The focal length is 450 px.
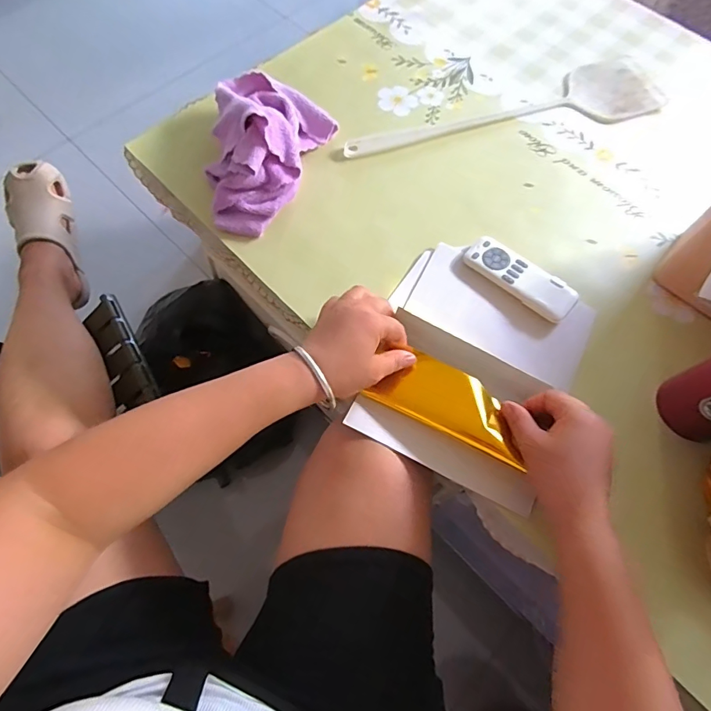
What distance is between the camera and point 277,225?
1.767 feet

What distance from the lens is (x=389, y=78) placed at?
0.652 metres

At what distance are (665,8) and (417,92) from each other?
81.6 cm

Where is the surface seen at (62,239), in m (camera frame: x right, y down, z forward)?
(-0.522, -0.206, 0.790)

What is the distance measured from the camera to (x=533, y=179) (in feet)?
1.915

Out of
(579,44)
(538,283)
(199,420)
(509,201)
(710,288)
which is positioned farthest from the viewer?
(579,44)

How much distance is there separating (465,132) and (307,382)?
0.446m

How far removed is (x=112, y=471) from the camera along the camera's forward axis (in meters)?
0.300

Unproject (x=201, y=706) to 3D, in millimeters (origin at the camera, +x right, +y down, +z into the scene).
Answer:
(-125, 285, 357)

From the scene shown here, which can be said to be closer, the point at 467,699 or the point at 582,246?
the point at 582,246

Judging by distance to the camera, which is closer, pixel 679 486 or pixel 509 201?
pixel 679 486

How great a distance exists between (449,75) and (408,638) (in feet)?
2.368

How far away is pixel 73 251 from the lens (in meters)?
0.812

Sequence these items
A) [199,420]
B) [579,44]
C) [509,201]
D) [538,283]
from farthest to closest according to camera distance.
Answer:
[579,44] > [509,201] > [538,283] > [199,420]

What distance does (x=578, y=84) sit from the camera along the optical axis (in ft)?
2.166

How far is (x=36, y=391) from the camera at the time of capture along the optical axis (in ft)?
1.912

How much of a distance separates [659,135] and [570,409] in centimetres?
47.1

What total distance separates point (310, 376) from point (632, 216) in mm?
461

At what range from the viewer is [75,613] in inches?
16.55

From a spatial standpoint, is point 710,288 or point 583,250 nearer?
point 710,288

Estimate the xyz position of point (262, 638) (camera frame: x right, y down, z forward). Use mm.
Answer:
(-97, 293, 458)

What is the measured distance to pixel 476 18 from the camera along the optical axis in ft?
2.336

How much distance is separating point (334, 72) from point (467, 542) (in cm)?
74.5
